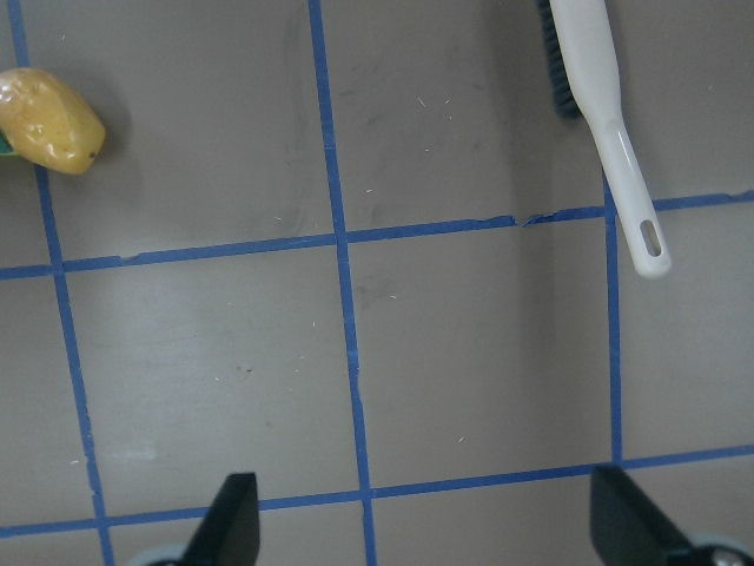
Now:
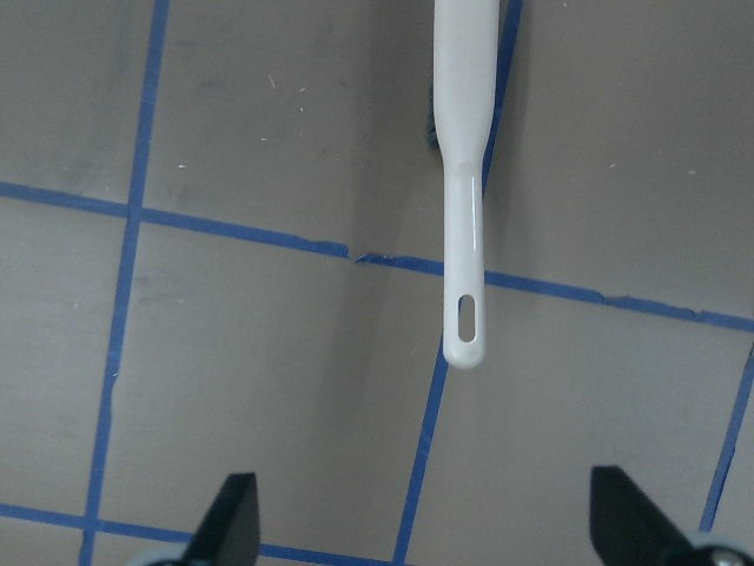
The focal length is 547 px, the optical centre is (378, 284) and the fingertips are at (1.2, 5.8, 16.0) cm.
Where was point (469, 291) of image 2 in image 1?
[646, 217]
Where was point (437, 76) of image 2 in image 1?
[569, 59]
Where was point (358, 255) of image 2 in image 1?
[524, 220]
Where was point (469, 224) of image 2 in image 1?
[627, 165]
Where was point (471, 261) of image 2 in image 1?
[639, 193]
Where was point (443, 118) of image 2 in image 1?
[581, 90]
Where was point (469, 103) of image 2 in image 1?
[600, 72]
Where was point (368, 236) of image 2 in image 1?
[528, 203]
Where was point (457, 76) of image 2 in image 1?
[586, 54]
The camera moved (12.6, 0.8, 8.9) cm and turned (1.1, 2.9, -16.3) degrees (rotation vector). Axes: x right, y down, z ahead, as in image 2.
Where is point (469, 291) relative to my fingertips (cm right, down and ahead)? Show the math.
Same point in image 1: (646, 217)
Lens distortion: small
Without the rotation = (646, 217) rotated by (-1.1, -2.9, 16.3) degrees = (619, 301)
Parallax in x = 619 - 469 = 150 px
Pixels from centre = 619 - 378 = 241 px
Depth = (focal length * move right - pixels from centre * move ahead) / parallax = (547 * 12.6 - 241 * 8.9) / 150 = (6892.2 - 2144.9) / 150 = 4747.3 / 150 = 31.6 cm
Right of the camera = (x - centre x) * depth / focal length = (469 - 378) * 31.6 / 547 = 5.3 cm
Down from the camera = (y - centre y) * depth / focal length = (291 - 284) * 31.6 / 547 = 0.4 cm
Offset = (right, down, depth) - fingertips = (5.3, 0.4, 31.6) - (1.2, 5.8, 16.0) = (4.1, -5.4, 15.6) cm
Would the fingertips close on that exact spot? no
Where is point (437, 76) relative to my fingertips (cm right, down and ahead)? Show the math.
Same point in image 1: (569, 59)
Lens distortion: small
Without the rotation = (569, 59) rotated by (-1.1, -2.9, 16.3) degrees = (590, 132)
Parallax in x = 590 - 437 = 153 px
Pixels from centre = 590 - 378 = 212 px
Depth = (focal length * move right - pixels from centre * move ahead) / parallax = (547 * 12.6 - 212 * 8.9) / 153 = (6892.2 - 1886.8) / 153 = 5005.4 / 153 = 32.7 cm
Right of the camera = (x - centre x) * depth / focal length = (437 - 378) * 32.7 / 547 = 3.5 cm
Down from the camera = (y - centre y) * depth / focal length = (76 - 284) * 32.7 / 547 = -12.4 cm
Offset = (right, down, depth) - fingertips = (3.5, -12.4, 32.7) - (1.2, 5.8, 16.0) = (2.3, -18.2, 16.7) cm
Would the fingertips close on that exact spot? no
